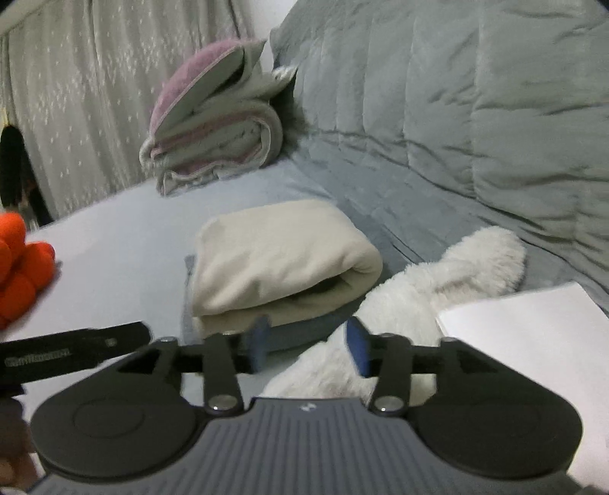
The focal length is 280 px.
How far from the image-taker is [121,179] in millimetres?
2038

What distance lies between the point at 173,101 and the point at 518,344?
942 millimetres

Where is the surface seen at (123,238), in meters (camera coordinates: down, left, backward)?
(-0.042, 0.496, -0.652)

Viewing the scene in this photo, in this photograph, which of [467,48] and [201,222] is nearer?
[467,48]

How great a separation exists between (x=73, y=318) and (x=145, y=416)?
20.68 inches

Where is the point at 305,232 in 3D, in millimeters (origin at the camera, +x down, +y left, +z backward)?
(-22, 1, -277)

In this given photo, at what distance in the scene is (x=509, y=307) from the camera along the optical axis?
145 mm

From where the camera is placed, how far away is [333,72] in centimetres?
57.2

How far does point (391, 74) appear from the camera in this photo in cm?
36.3

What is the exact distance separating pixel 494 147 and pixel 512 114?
0.042 m

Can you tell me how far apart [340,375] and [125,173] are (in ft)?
8.408

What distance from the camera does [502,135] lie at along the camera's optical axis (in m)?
0.200

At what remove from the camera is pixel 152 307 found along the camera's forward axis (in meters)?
0.374

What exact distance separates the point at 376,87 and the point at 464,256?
350mm

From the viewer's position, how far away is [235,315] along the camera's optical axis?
0.247 m

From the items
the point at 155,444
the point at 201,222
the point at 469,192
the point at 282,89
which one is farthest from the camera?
the point at 282,89

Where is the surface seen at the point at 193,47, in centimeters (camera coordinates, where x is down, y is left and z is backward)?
(-170.0, 93.2, -173.2)

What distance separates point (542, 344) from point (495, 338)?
0.034 m

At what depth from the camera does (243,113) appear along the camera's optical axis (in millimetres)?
841

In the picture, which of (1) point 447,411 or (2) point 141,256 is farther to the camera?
(2) point 141,256

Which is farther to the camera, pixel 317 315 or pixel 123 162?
pixel 123 162

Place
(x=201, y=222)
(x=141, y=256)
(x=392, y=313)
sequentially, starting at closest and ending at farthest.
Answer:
(x=392, y=313)
(x=141, y=256)
(x=201, y=222)

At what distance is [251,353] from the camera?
0.302ft
